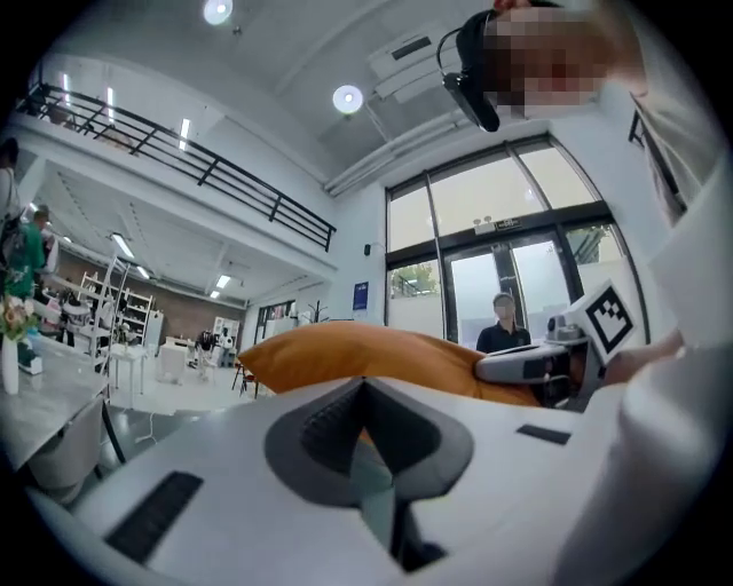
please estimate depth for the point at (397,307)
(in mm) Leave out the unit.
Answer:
2695
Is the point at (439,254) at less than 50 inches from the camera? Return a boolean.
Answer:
false
